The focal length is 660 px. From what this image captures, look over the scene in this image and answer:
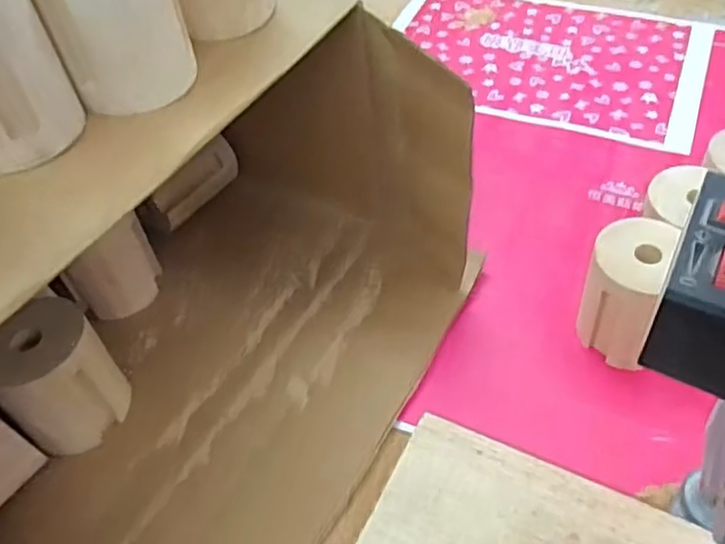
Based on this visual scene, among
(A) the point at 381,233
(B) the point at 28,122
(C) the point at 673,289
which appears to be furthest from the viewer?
(A) the point at 381,233

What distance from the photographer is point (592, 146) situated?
0.711 meters

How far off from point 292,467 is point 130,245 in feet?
0.799

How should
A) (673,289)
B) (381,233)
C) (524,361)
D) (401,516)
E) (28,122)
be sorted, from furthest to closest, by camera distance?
(381,233) → (524,361) → (401,516) → (28,122) → (673,289)

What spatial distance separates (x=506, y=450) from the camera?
0.468m

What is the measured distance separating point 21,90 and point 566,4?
2.530 ft

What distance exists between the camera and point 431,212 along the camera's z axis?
1.856 ft

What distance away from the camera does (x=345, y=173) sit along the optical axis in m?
0.635

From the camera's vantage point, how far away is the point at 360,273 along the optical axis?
62.4 centimetres

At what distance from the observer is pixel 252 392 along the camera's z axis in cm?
54.7

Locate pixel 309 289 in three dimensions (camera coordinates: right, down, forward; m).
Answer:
(-0.049, 0.016, 0.617)

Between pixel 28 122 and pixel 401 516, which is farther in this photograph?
pixel 401 516

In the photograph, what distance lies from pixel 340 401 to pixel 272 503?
9.3 centimetres

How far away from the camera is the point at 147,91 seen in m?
0.423

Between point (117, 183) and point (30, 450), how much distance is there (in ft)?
0.718

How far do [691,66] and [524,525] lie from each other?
0.629m

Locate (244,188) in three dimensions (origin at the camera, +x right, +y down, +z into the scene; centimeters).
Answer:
(-12.1, -8.7, 68.7)

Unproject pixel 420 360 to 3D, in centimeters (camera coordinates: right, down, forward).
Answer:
(4.9, 7.4, 55.3)

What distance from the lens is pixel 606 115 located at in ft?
2.435

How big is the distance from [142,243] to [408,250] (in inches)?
9.51

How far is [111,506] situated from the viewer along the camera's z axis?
499 mm

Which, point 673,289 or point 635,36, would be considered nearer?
point 673,289

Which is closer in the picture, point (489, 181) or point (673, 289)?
point (673, 289)
